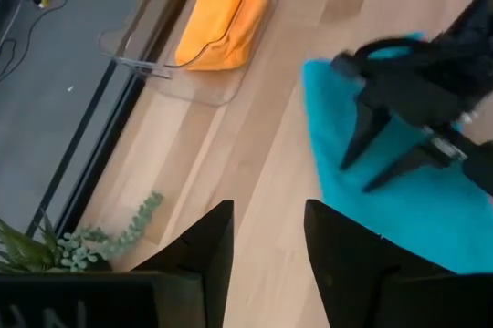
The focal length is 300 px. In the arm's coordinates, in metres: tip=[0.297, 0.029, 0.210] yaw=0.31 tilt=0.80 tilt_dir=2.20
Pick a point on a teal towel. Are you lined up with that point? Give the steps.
Teal towel: pixel (384, 210)
Going straight down, the gripper lands at: (319, 264)
Gap right in the image: about 0.071 m
Gap up in the image: about 0.051 m
Image right, in the arm's axes = (cos(yaw), sin(yaw)) = (cos(0.31), sin(0.31)) = (0.952, 0.305)
Image up, in the arm's axes = (-sin(yaw), cos(yaw)) = (-0.305, 0.952)
Move = gap right * image right + gap up * image up = 0.071 * (0.952, 0.305) + 0.051 * (-0.305, 0.952) = (0.052, 0.070) m
Goal = tip + move = (0.297, 0.029) + (0.052, 0.070) = (0.349, 0.099) m
Distance to move = sqrt(0.052^2 + 0.070^2) = 0.087 m
Lined up (within 0.02 m)? 0.087 >= 0.02, so no
